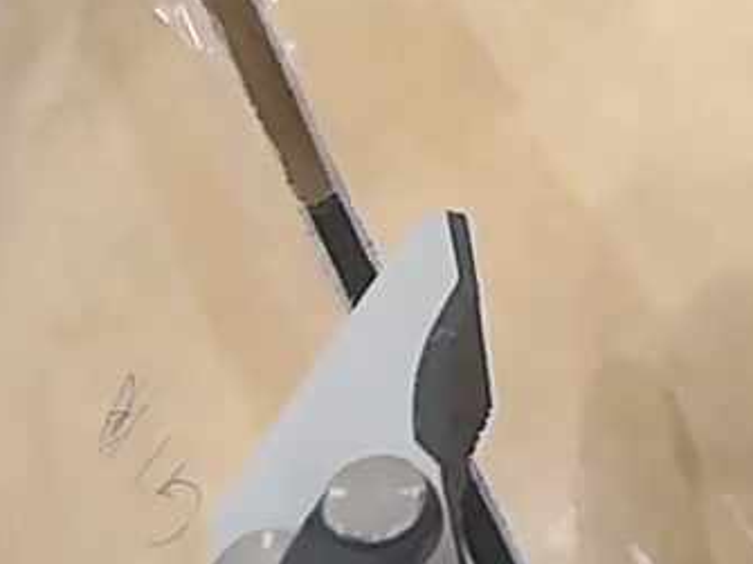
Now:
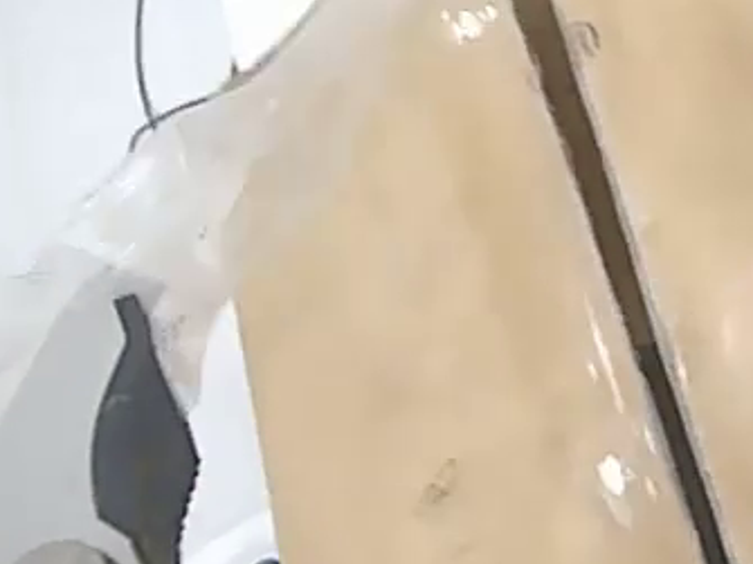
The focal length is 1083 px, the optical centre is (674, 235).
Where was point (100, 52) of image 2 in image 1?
out of view
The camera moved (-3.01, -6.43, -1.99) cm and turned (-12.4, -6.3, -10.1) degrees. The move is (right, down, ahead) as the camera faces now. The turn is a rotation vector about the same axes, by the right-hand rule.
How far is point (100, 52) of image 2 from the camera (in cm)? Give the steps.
Same point in image 1: out of view, so can't triangulate
Depth by eye ≈ 162.2 cm
